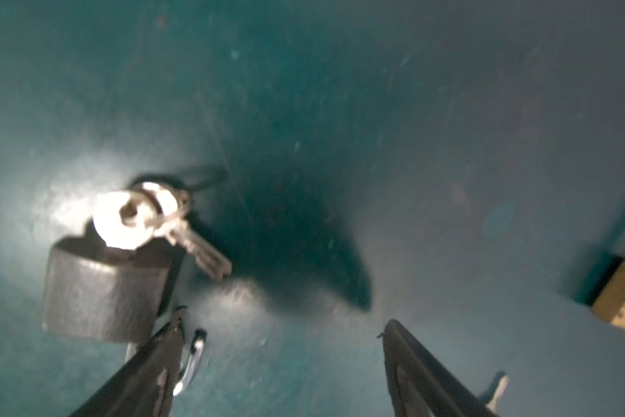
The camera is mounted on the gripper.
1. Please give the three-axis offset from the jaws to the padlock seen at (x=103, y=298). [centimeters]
Left: 5.2 cm; up: 2.9 cm; back: 0.9 cm
